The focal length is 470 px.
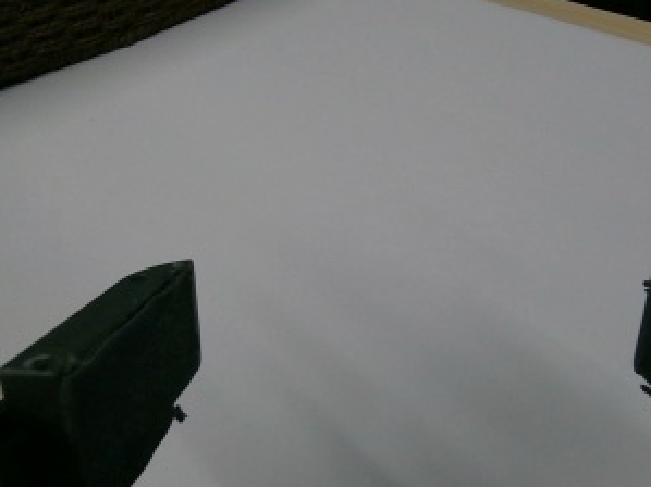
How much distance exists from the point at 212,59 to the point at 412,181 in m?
0.203

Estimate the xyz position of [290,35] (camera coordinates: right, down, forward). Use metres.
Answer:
(-0.027, -0.166, 0.381)

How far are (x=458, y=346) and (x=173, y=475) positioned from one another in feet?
0.374

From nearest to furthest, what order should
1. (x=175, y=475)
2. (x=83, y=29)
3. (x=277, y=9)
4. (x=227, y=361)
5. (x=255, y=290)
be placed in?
(x=175, y=475)
(x=227, y=361)
(x=255, y=290)
(x=83, y=29)
(x=277, y=9)

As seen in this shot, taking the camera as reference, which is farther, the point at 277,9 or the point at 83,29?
the point at 277,9

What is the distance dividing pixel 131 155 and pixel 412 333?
0.202 metres

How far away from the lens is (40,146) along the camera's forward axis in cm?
30.7

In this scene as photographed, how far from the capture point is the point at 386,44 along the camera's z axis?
0.358m

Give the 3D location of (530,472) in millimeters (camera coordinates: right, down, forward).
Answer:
(69, 77, 152)

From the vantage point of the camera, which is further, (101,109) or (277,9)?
(277,9)

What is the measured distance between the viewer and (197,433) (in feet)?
0.577

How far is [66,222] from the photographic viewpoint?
10.19 inches

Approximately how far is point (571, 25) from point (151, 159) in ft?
1.076

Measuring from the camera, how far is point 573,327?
0.185 meters

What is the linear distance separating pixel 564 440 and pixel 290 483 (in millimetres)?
96

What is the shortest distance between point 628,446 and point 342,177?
0.179 m

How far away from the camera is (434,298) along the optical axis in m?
0.202

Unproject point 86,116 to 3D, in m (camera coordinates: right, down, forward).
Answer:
(-0.157, -0.084, 0.326)

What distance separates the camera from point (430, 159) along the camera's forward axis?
263mm

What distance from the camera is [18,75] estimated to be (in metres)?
0.352

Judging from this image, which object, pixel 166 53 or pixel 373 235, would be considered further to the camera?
pixel 166 53

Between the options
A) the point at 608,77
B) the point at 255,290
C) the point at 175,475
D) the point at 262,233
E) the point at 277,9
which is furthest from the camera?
the point at 277,9

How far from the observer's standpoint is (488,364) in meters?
0.179
